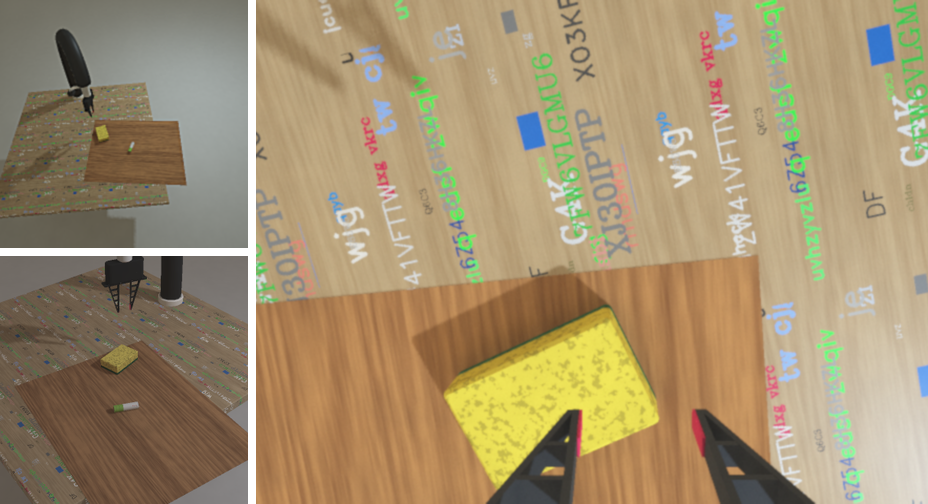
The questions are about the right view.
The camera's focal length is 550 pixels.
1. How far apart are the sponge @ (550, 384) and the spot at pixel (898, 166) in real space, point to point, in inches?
8.6 in
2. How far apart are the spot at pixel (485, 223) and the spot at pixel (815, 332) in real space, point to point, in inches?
7.7 in
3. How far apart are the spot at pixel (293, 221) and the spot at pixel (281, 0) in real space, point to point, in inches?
4.6 in
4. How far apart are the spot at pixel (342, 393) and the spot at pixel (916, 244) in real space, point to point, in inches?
13.3 in
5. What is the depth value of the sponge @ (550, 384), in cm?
28.7 cm
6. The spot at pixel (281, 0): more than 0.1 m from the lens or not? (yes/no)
Yes
